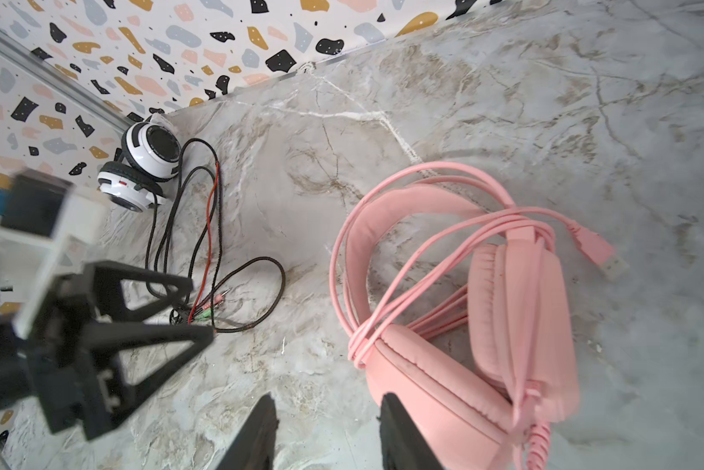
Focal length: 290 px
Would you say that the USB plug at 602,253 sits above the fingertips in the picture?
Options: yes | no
yes
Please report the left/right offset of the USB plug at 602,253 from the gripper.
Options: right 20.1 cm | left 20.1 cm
right 20.1 cm
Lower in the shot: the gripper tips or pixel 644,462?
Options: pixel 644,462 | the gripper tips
pixel 644,462
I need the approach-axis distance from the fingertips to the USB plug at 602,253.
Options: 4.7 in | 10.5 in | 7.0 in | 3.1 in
4.7 in
